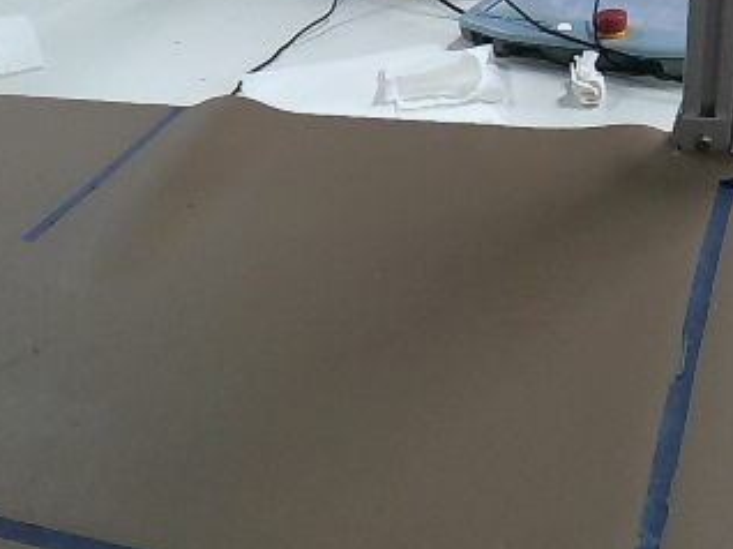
How far is the surface at 277,390 from me, looking through this camera? Tell me briefly. It's about 508 mm away.
The surface at 349,47 further away than the surface at 79,534? True or false? true
Check which of the surface at 51,178 and the surface at 203,314 is farther from the camera. Tell me briefly. The more distant is the surface at 51,178.
